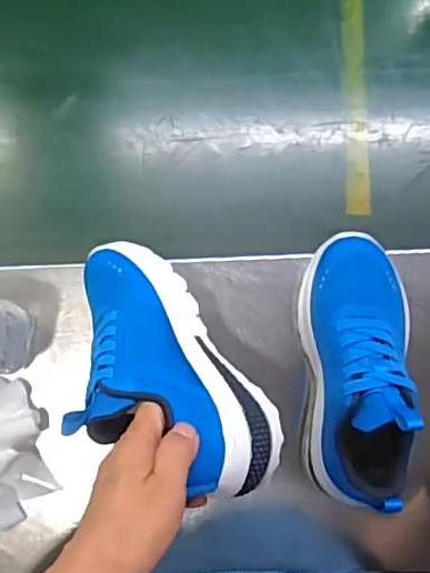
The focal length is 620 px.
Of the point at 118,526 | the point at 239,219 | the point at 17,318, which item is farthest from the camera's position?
the point at 239,219

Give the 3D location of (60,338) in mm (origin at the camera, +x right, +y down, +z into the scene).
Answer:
(-127, 43, 506)

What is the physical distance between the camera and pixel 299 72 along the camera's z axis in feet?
1.863

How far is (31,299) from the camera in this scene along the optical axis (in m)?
0.502

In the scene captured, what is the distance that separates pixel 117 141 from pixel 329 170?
0.598 ft

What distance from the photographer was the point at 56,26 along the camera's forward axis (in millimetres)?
563

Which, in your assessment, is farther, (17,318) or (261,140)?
(261,140)

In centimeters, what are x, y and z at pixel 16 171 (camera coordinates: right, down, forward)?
(-16.8, -9.5, 54.2)

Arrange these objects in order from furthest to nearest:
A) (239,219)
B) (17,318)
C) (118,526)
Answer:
(239,219)
(17,318)
(118,526)

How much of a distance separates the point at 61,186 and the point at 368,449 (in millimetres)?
331

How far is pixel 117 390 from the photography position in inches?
14.33

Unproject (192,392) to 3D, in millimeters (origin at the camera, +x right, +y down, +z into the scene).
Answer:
(-14, 66, 377)

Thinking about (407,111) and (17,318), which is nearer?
(17,318)

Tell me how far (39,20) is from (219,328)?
0.302 m

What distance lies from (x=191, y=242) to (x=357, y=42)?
0.731 feet

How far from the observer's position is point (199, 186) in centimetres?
54.9

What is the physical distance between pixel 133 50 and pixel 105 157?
0.095 meters

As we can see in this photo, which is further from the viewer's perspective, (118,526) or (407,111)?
(407,111)

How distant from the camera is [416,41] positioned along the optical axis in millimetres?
575

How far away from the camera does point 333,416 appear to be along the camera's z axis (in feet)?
1.446

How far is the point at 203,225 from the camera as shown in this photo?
21.48 inches

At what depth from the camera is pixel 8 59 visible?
55.5 cm

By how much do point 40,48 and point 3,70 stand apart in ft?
0.119
